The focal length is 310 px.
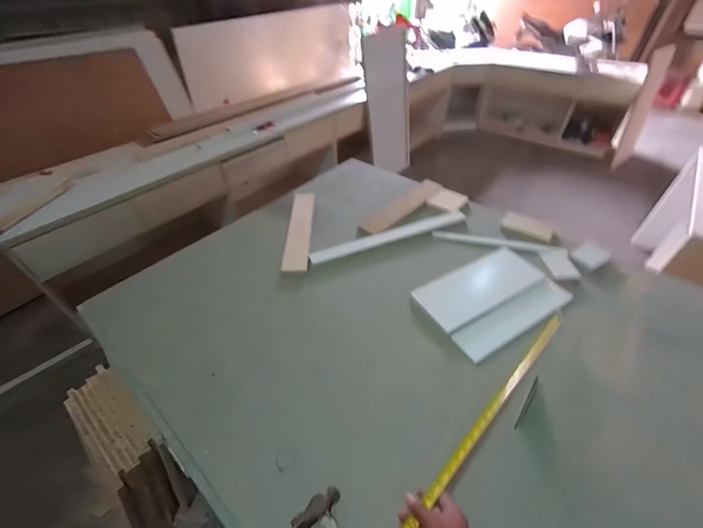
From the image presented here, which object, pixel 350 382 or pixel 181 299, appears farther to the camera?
pixel 181 299

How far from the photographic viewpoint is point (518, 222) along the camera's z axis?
1.141 meters

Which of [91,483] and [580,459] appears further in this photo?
[91,483]

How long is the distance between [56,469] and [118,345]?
83.1 cm

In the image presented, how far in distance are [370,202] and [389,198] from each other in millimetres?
93

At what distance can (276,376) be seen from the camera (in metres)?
0.708

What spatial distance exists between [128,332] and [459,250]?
130.8 cm

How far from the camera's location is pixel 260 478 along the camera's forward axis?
62.6 centimetres

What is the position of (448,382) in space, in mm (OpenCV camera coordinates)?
(230, 278, 742)

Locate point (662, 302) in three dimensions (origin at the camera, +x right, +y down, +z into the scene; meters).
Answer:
(1.341, 0.164, 1.359)

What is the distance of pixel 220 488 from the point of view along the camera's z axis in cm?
61.3

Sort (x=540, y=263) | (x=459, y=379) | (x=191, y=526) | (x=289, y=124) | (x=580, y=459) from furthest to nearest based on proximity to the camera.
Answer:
(x=289, y=124), (x=191, y=526), (x=540, y=263), (x=459, y=379), (x=580, y=459)

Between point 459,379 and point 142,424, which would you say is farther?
point 142,424

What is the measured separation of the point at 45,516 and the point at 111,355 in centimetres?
94.0

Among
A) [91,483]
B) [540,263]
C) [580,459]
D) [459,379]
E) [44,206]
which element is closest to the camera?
[580,459]

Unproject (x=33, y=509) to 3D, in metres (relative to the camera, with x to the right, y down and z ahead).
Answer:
(-1.463, 1.130, 1.448)

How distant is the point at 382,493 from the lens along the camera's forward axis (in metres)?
0.655

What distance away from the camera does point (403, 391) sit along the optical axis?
2.412ft

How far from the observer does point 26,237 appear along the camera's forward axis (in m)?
1.462

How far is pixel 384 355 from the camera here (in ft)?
2.474

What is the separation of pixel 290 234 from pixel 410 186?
0.655m

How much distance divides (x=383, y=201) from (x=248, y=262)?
27.24 inches

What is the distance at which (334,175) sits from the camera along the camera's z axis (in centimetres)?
134.5
